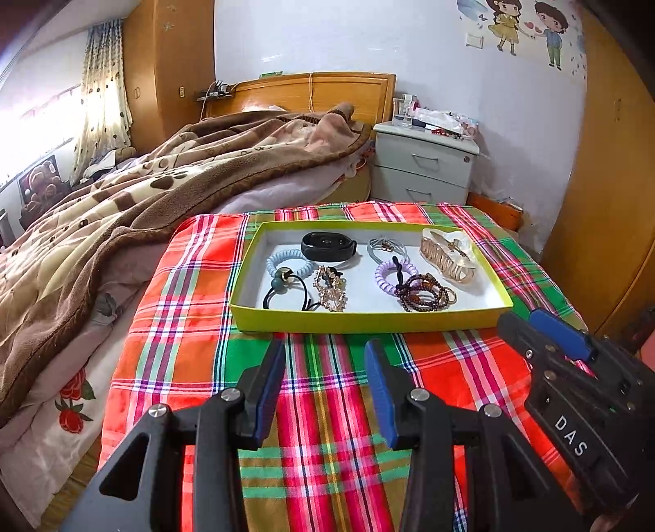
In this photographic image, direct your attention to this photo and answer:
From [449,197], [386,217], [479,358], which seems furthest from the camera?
[449,197]

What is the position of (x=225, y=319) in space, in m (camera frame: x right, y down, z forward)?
(-0.097, 0.038, 0.235)

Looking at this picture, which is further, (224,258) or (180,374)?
(224,258)

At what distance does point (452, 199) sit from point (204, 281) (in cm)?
88.9

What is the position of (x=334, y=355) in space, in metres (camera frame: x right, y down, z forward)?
(0.009, 0.064, 0.209)

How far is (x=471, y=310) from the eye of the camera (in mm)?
199

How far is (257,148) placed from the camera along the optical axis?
87.0cm

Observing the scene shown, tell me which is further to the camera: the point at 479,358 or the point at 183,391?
the point at 479,358

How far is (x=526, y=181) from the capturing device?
0.918m

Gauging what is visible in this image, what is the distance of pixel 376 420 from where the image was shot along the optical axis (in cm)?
16.5

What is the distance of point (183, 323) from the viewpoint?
227 mm

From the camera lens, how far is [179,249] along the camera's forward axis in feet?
1.074

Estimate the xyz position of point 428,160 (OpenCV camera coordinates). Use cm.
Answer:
(37.9, -44.0, 78.4)

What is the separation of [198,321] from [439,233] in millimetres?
303

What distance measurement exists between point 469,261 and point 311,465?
0.262 m

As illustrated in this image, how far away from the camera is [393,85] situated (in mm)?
932

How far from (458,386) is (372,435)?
0.086m

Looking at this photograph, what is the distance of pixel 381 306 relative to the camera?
0.806 ft

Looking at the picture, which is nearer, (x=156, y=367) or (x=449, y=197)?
(x=156, y=367)

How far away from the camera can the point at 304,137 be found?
924 mm

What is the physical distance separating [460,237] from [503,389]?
0.608 ft

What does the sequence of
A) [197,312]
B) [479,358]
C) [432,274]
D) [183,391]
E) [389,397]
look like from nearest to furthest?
[389,397], [183,391], [479,358], [197,312], [432,274]

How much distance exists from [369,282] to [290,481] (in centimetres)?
21.0
